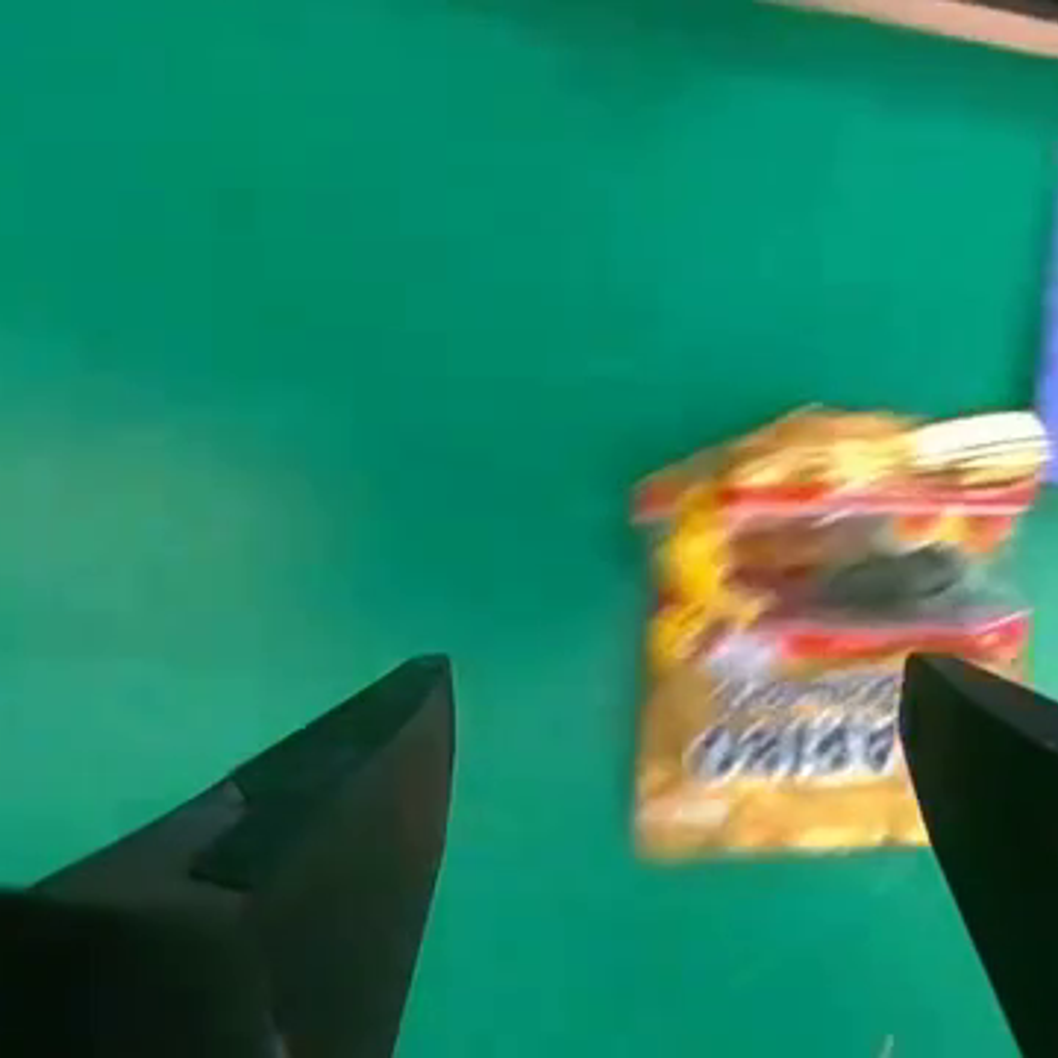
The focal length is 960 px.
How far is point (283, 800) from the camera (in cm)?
6.9
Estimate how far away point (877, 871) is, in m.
0.186
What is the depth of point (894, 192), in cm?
17.0
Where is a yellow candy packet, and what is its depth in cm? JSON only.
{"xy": [833, 524], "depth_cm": 16.7}
